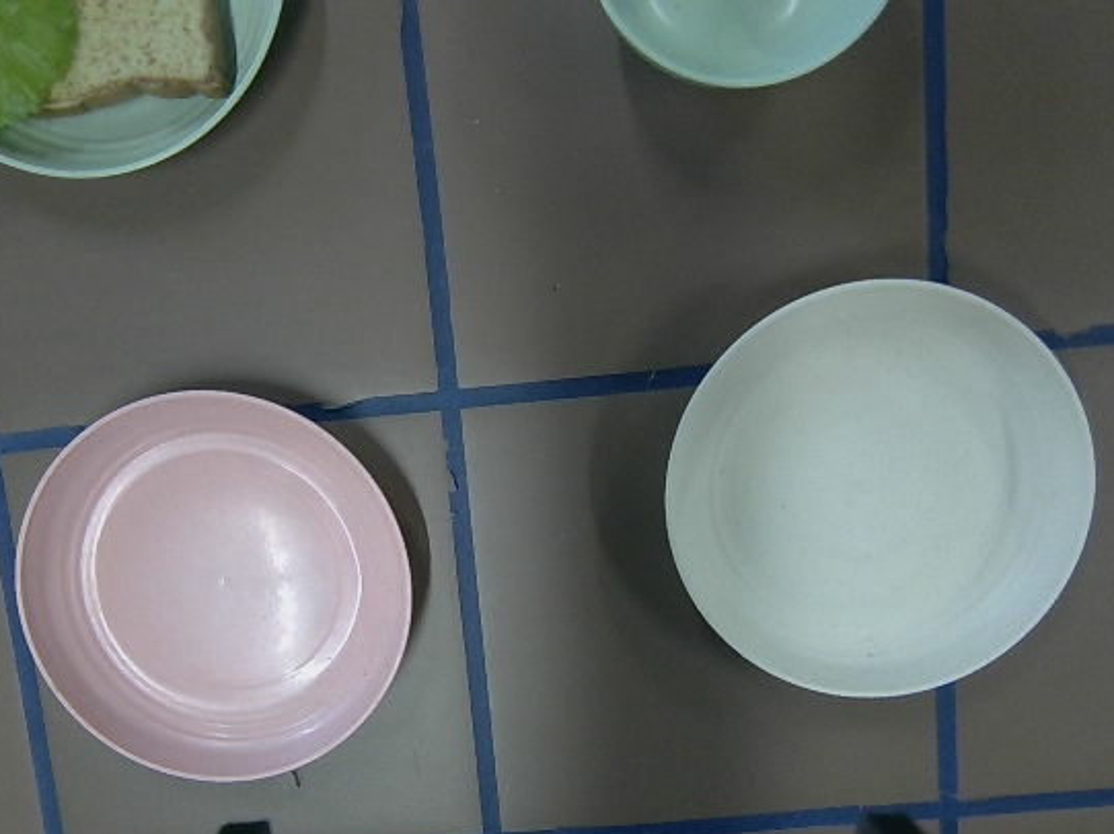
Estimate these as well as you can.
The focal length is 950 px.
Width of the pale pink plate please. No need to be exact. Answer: about 206 mm
